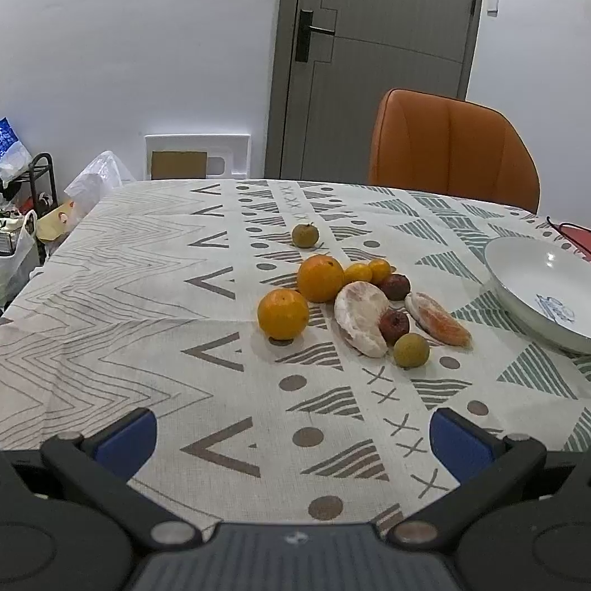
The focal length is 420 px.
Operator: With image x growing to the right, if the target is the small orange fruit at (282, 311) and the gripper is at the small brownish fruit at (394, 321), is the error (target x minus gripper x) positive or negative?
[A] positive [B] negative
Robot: B
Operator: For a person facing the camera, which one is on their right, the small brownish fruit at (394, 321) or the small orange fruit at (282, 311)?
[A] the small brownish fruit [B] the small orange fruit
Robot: B
